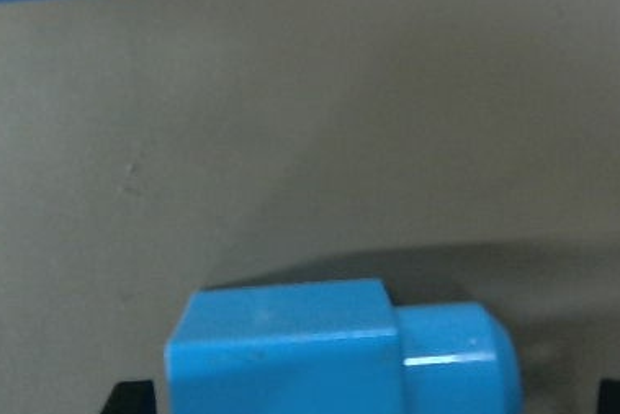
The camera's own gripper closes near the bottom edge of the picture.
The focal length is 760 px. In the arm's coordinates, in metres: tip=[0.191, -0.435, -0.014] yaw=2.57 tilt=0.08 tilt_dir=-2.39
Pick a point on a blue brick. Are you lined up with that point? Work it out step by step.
Blue brick: pixel (288, 403)
Spot straight below the gripper: (383, 399)
Offset right in the picture ≈ -0.019 m
Offset up in the picture ≈ 0.014 m
Picture right, in the arm's axes = (cos(yaw), sin(yaw)) = (cos(2.57), sin(2.57)) = (-0.841, 0.541)
Picture up, in the arm's axes = (-sin(yaw), cos(yaw)) = (-0.541, -0.841)
Move = offset right × picture right + offset up × picture up = -0.019 × (-0.841, 0.541) + 0.014 × (-0.541, -0.841) = (0.008, -0.022) m
Goal = tip + move = (0.191, -0.435) + (0.008, -0.022) = (0.199, -0.457) m
Distance to move = √(0.008² + (-0.022)²) = 0.023 m
Lined up (within 0.02 m)? 0.023 ≥ 0.02, so no
